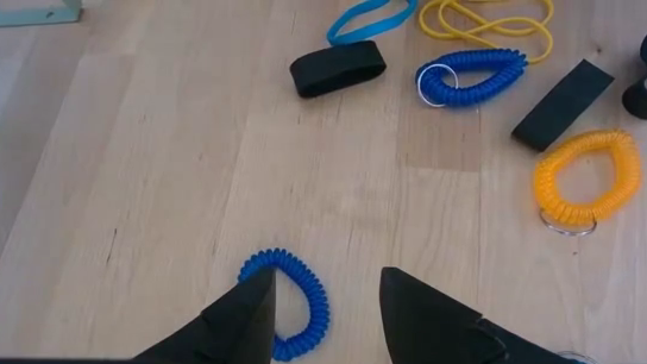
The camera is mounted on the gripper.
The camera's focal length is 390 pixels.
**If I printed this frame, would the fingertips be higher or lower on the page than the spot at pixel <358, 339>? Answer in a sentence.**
In the frame, the fingertips appear higher than the spot at pixel <358, 339>.

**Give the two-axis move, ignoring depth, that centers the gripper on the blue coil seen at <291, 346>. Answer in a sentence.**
The sideways and vertical offset from the gripper's axis to the blue coil seen at <291, 346> is 1.0 cm to the left and 7.0 cm down.

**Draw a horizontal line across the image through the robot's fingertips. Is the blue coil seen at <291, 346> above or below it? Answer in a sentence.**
The blue coil seen at <291, 346> appears below the robot's fingertips in the image.

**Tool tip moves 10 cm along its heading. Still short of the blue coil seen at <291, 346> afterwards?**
No.

